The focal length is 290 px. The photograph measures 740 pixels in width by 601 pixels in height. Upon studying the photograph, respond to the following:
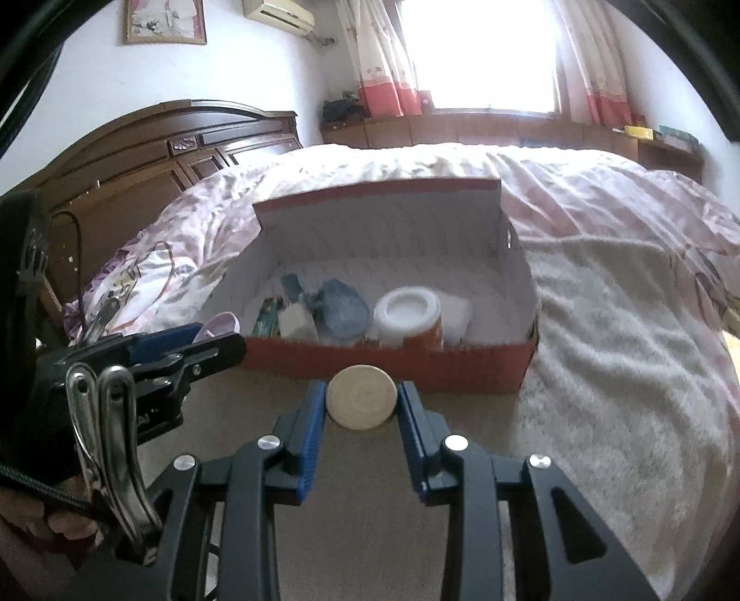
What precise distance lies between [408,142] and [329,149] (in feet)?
3.862

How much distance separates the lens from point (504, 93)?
5.867 feet

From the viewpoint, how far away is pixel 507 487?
62 mm

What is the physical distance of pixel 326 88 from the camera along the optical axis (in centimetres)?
210.6

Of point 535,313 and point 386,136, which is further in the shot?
point 386,136

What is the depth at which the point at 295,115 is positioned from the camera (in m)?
1.697

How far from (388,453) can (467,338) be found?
106 millimetres

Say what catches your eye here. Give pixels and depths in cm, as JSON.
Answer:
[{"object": "round beige wooden puck", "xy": [362, 396], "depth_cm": 11.7}]

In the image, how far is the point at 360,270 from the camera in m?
0.307

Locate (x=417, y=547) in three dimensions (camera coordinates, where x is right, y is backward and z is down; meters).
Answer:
(0.033, -0.117, 0.130)

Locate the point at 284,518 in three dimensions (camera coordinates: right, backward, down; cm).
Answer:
(-4.7, -14.4, 12.9)

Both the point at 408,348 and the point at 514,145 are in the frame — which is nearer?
the point at 408,348

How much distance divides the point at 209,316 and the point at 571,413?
1.051 ft

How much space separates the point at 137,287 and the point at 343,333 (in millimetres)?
444

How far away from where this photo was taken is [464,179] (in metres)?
0.225

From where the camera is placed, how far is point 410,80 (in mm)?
1888

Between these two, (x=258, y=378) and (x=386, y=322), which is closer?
(x=386, y=322)

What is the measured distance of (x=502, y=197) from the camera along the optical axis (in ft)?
1.177
